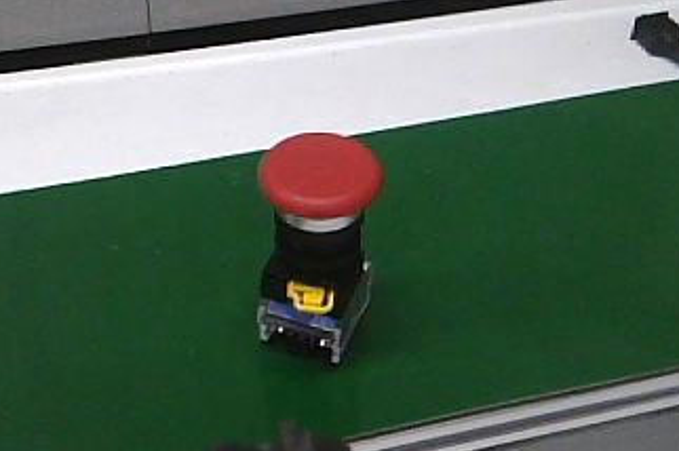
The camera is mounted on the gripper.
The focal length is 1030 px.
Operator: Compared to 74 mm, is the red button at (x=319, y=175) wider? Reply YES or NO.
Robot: NO.
